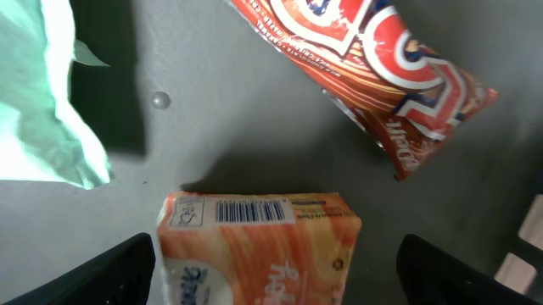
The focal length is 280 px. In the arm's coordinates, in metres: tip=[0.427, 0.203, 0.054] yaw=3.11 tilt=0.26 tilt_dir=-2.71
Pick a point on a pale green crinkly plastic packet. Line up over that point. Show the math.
Pale green crinkly plastic packet: at (52, 148)
Going straight down, the gripper lands at: (269, 246)
Error right in the image ≈ -0.062 m
Error up in the image ≈ 0.038 m
Image right, in the arm's axes = (cos(yaw), sin(yaw)) = (cos(3.11), sin(3.11)) = (-1.000, 0.032)
Image up, in the arm's axes = (-sin(yaw), cos(yaw)) = (-0.032, -1.000)
Move = error right * image right + error up * image up = -0.062 * (-1.000, 0.032) + 0.038 * (-0.032, -1.000) = (0.061, -0.040) m
Goal = tip + move = (0.427, 0.203) + (0.061, -0.040) = (0.488, 0.163) m
Length of the move = sqrt(0.061^2 + (-0.040)^2) = 0.073 m
Lined up before the move (within 0.02 m)? 0.073 >= 0.02, so no
